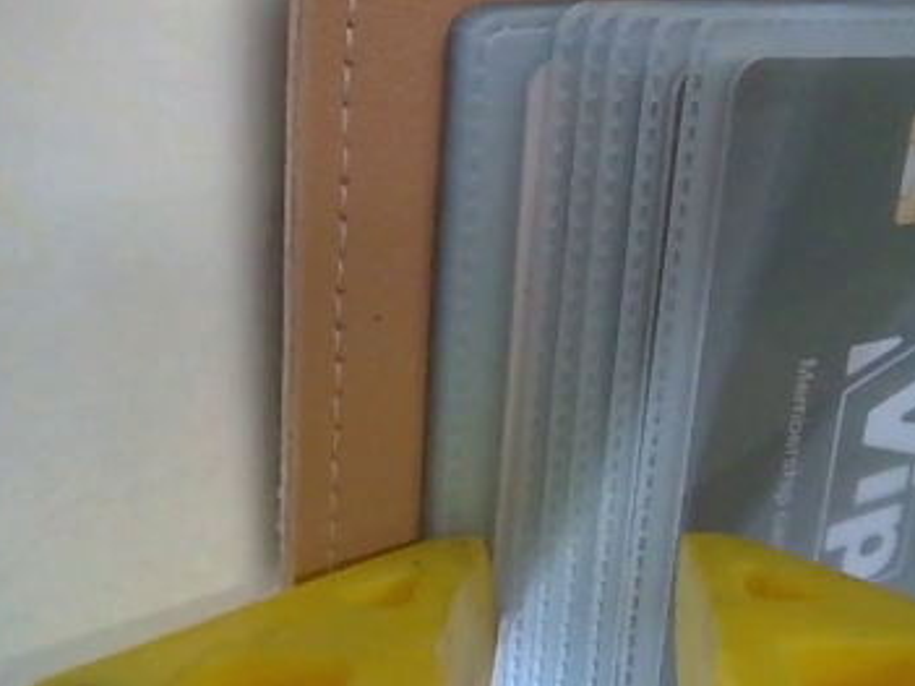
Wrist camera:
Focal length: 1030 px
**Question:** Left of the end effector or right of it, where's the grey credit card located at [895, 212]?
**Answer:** right

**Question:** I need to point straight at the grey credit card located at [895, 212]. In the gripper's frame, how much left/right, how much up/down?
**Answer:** 3.0 cm right and 2.9 cm up

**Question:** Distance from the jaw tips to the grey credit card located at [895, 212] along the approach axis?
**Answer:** 1.8 cm

